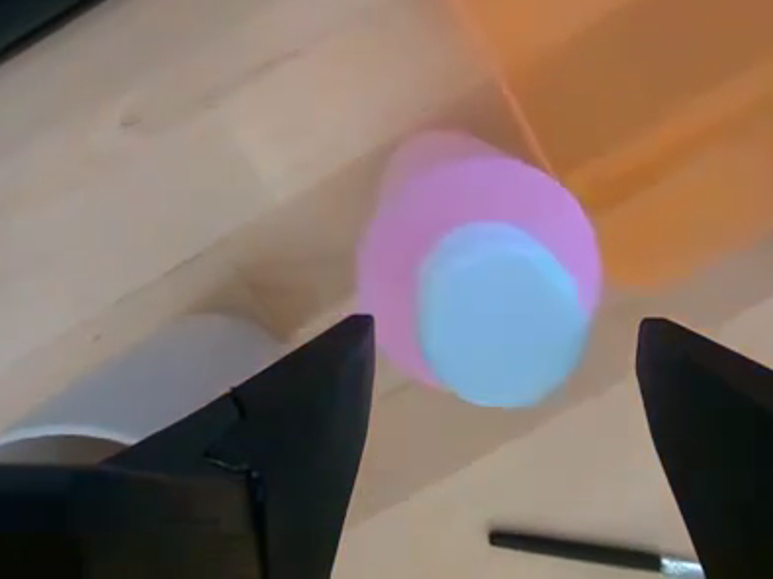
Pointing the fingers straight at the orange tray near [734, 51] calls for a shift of 4.2 inches to the right and 1.5 inches up.
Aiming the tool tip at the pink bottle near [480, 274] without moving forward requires 0.2 inches to the left and 0.6 inches up.
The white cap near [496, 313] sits 0.5 inches from the gripper's fingertips.
